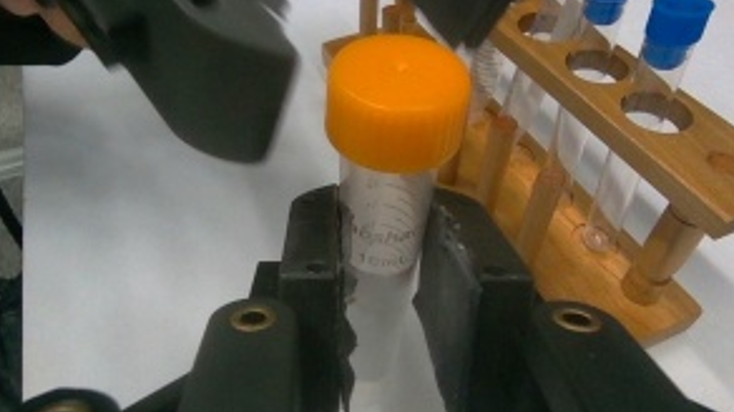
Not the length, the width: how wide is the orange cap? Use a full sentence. Measured across, the orange cap comes to 1.6 centimetres.
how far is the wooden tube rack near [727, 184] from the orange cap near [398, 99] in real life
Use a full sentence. The distance of the orange cap near [398, 99] from the wooden tube rack near [727, 184] is about 15.0 centimetres.
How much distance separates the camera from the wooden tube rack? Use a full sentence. Looking through the camera, the wooden tube rack is about 16.1 centimetres away.
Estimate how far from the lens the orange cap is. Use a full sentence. Relative to the camera, the orange cap sits at a depth of 6.1 centimetres.
